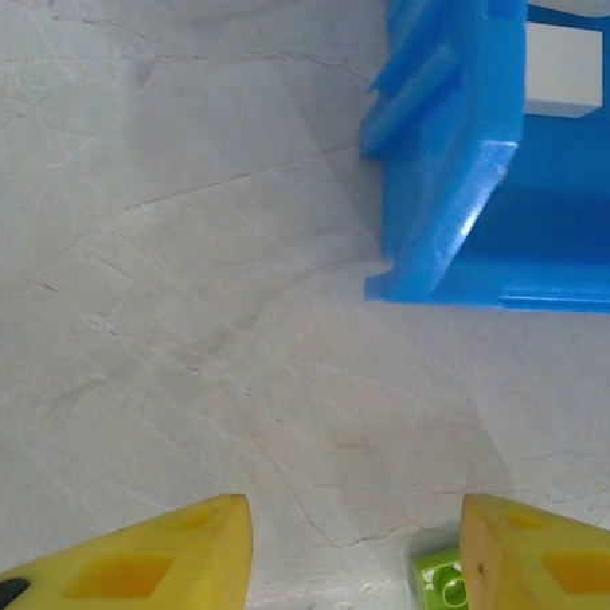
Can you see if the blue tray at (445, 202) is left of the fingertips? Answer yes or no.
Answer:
No.
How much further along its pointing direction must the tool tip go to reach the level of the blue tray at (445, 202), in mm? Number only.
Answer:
68
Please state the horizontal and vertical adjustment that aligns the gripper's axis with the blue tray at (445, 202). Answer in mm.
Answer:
right by 24 / up by 41
